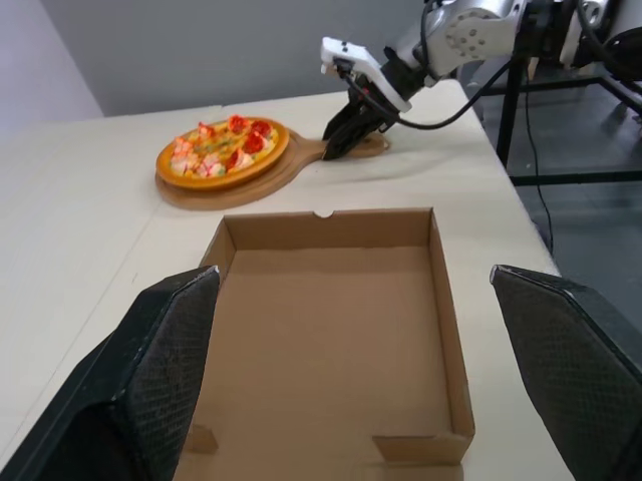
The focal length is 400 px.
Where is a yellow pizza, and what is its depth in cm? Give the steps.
Location: (219, 149)
Endpoints: (170, 158), (278, 135)
Apparent span = sqrt((278 - 170)^2 + (158 - 135)^2) = 110 px
Physical span ≈ 14.2 cm
Depth = focal length * physical span / apparent span = 400 * 14.2 / 110 = 51.6 cm
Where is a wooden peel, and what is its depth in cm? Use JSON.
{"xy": [302, 152], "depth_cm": 51.2}
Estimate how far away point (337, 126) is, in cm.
49.1
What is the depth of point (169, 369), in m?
0.068
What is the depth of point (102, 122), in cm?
76.1
